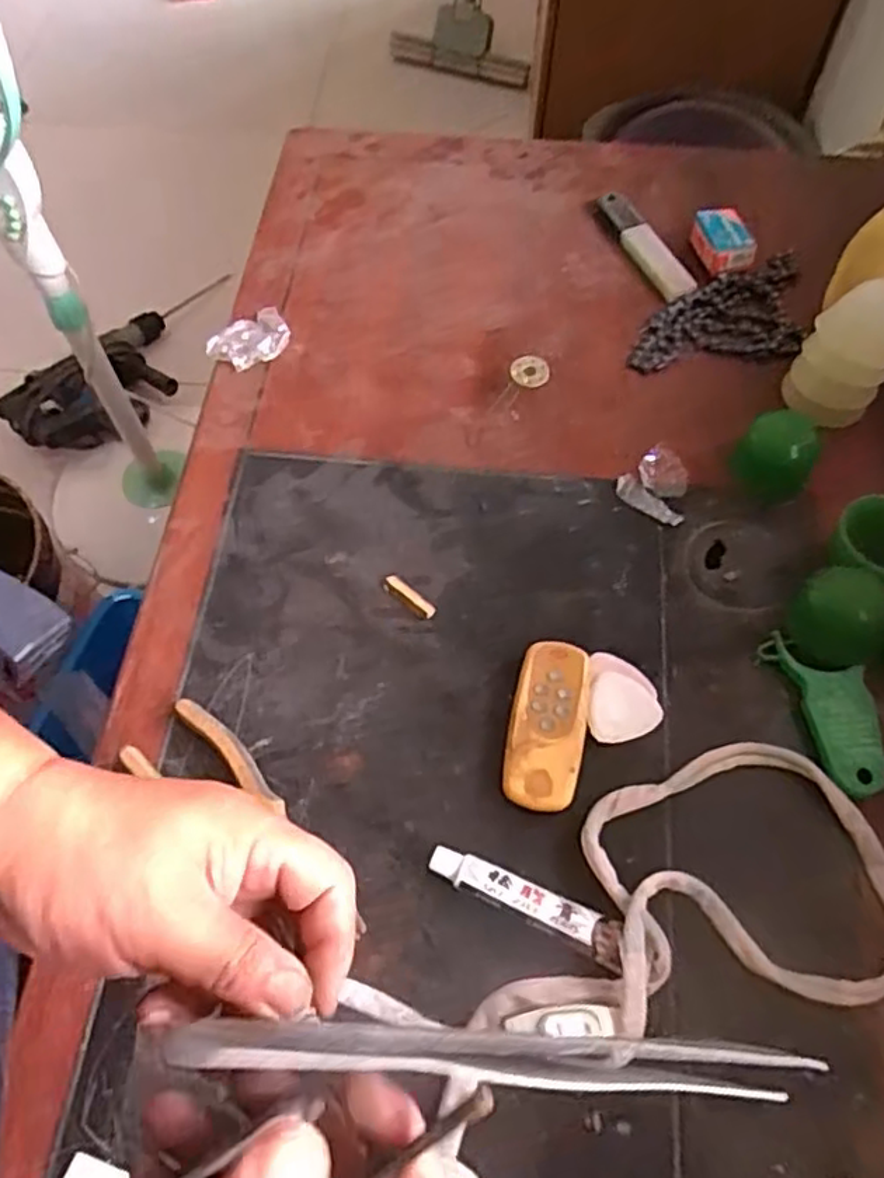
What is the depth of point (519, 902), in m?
0.432
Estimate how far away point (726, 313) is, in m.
0.625
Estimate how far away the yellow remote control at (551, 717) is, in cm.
48.4
